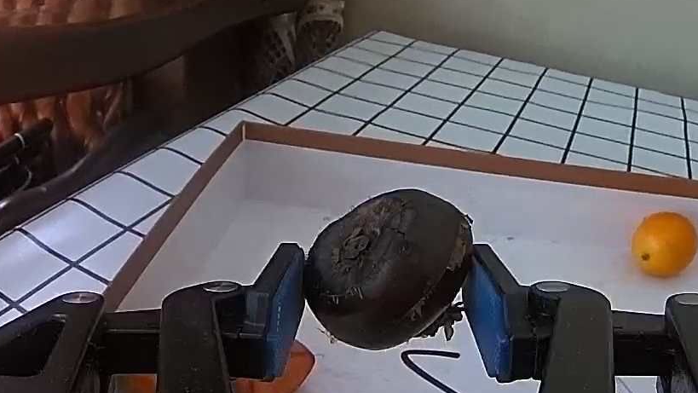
toward the small orange fruit near (667, 238), the camera-relative depth direction for the dark wrinkled fruit near (388, 268): farther
To reach the tray near (274, 184), the dark wrinkled fruit near (388, 268) would have to move horizontally in the image, toward the left.
Horizontal move in the image needed to bring the dark wrinkled fruit near (388, 268) to the small orange fruit near (667, 238): right.
Compared with the tray near (274, 184), the dark wrinkled fruit near (388, 268) is, in distance from the camera, closer.
